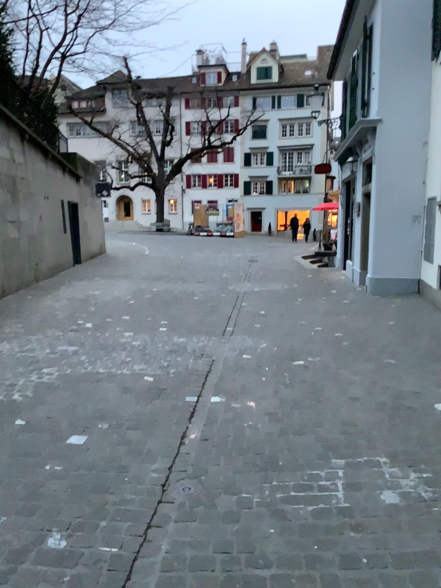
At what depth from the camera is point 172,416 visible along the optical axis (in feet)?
11.0

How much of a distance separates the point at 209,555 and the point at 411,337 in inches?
141

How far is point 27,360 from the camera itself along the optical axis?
4.55 m

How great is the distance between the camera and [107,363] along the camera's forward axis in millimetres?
4488

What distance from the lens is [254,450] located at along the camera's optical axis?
111 inches

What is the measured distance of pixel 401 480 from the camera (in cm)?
237

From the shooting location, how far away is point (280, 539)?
6.59ft

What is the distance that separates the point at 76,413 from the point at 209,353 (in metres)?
1.72

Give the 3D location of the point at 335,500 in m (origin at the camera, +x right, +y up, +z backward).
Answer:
(0.54, -1.00, -2.25)

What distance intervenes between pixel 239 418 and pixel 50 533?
1.50 m

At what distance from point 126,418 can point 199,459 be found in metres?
0.78

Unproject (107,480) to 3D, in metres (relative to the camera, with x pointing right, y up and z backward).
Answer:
(-0.58, -1.01, -2.51)

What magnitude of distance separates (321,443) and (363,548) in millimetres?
912

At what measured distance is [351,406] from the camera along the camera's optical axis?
3336 millimetres

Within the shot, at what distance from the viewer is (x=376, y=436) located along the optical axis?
9.37 feet

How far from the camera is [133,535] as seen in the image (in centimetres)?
208

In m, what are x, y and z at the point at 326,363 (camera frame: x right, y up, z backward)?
(0.96, -0.68, -4.34)
